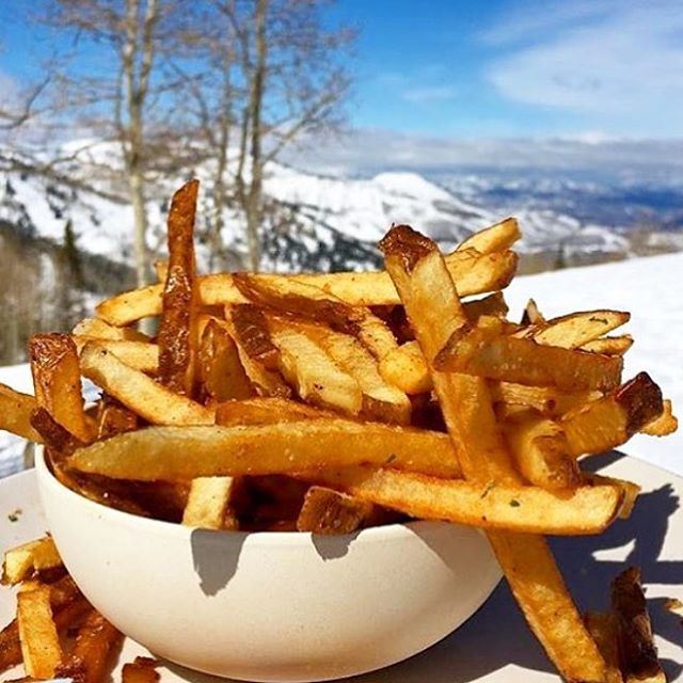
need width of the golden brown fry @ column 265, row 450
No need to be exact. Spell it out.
One centimetre
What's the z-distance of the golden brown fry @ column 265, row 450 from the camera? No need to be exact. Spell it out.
Thirty-one centimetres
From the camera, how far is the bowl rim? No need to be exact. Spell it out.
Thirty-three centimetres
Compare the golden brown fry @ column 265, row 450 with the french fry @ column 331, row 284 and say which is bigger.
The french fry
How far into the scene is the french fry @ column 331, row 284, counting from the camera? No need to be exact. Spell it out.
Thirty-nine centimetres
